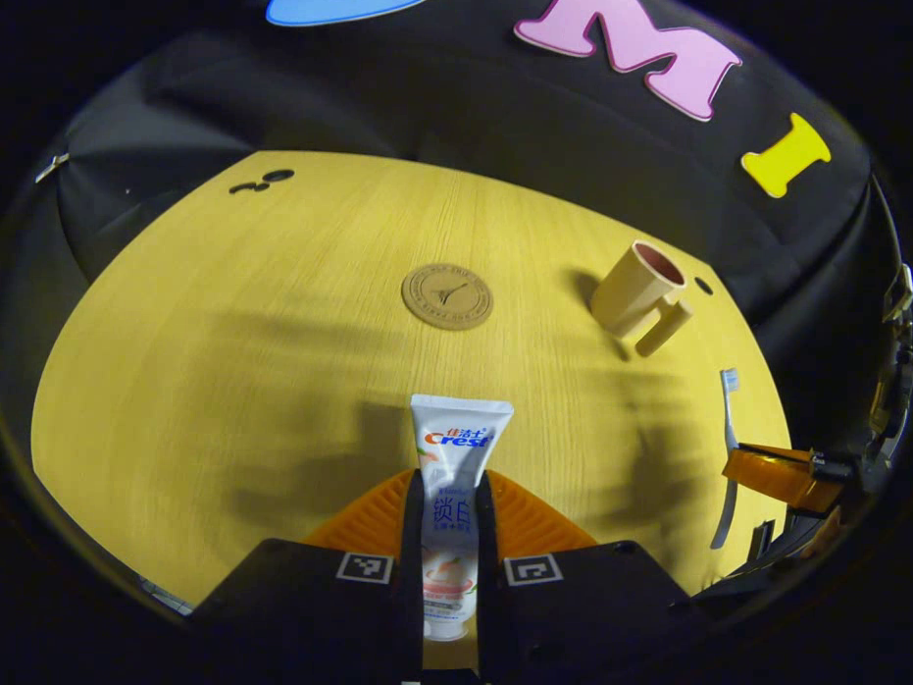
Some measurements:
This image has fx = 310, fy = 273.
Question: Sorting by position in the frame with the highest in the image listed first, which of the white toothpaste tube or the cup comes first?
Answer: The cup.

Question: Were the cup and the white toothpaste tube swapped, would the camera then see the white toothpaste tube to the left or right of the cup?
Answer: Right.

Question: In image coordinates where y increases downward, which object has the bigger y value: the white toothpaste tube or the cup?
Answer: The white toothpaste tube.

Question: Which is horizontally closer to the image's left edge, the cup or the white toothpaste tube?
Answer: The white toothpaste tube.

